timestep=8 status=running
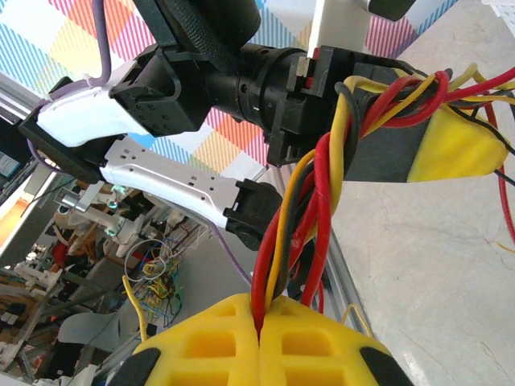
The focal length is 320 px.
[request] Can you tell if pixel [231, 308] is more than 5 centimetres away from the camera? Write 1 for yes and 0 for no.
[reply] 1
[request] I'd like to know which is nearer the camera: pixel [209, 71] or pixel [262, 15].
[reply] Pixel [209, 71] is closest.
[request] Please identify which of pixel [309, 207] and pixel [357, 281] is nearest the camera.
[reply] Pixel [309, 207], it seems.
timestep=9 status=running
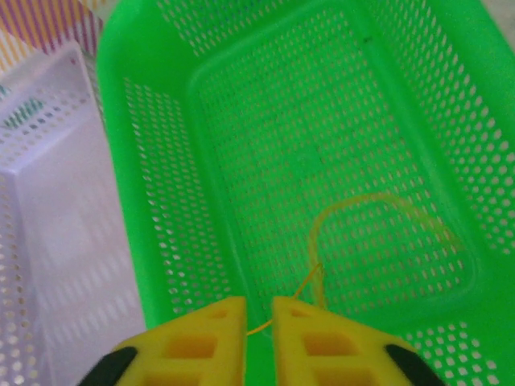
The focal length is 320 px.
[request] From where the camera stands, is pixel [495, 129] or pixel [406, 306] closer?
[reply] Pretty sure it's pixel [495, 129].
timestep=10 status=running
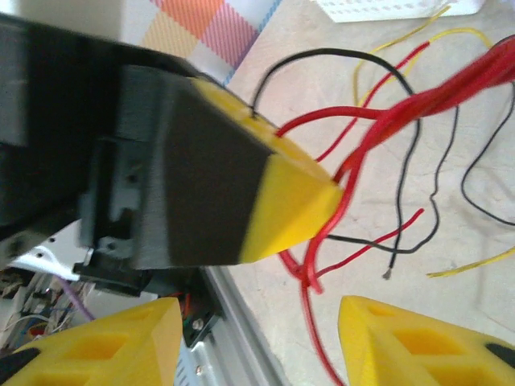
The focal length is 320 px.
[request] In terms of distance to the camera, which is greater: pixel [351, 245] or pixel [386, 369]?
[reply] Pixel [351, 245], I'd say.
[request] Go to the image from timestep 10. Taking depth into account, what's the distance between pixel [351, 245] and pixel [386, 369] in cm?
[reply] It's about 23.5 centimetres.
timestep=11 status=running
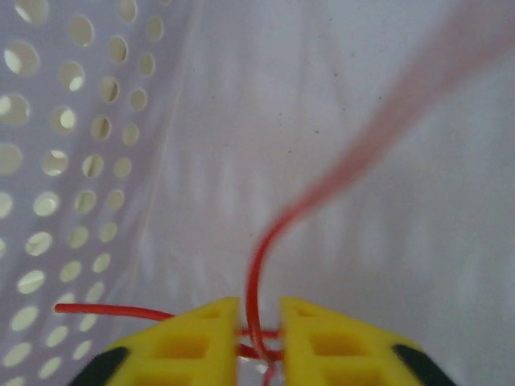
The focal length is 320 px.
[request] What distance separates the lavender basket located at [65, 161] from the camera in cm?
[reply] The depth is 10.8 centimetres.
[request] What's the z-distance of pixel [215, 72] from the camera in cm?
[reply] Close to 13.7 centimetres.
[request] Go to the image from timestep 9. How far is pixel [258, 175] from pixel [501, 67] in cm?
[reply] 19.6 centimetres or so.
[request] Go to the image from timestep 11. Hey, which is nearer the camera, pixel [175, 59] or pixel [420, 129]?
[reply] pixel [420, 129]
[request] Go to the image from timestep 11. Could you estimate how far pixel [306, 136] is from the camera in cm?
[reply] That's 12.5 centimetres.
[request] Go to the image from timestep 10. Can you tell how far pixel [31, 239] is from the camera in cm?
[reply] I'd estimate 8.5 centimetres.
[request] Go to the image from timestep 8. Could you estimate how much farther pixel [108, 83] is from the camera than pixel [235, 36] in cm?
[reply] Pixel [108, 83] sits 11.0 centimetres further back.
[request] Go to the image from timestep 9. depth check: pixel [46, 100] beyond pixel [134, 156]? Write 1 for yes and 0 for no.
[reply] 1
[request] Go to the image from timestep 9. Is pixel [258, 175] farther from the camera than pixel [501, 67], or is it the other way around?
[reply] Pixel [258, 175] lies farther out.
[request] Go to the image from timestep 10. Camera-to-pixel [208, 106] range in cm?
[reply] 8.1 centimetres from the camera.
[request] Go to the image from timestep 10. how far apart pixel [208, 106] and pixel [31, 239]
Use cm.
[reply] Just about 6.0 centimetres.
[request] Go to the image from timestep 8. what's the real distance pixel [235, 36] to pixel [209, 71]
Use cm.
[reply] roughly 4.5 centimetres
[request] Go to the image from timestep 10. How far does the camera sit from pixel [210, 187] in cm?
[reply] That's 8.8 centimetres.
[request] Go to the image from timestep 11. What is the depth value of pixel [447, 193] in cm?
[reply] I'd estimate 11.0 centimetres.
